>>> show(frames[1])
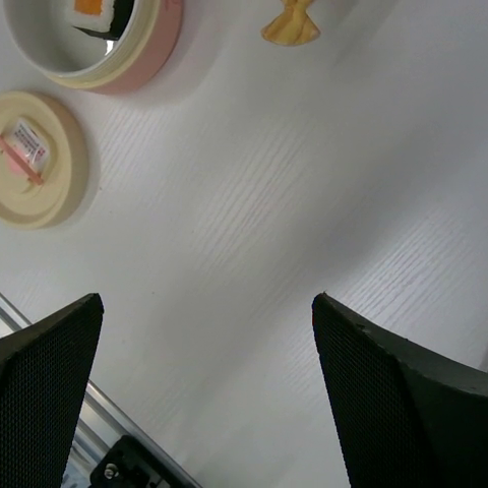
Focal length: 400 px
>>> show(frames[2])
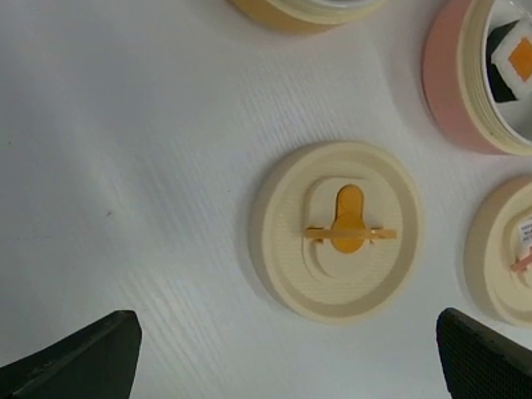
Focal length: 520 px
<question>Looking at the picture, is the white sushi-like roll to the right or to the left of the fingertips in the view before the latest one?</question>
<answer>Left</answer>
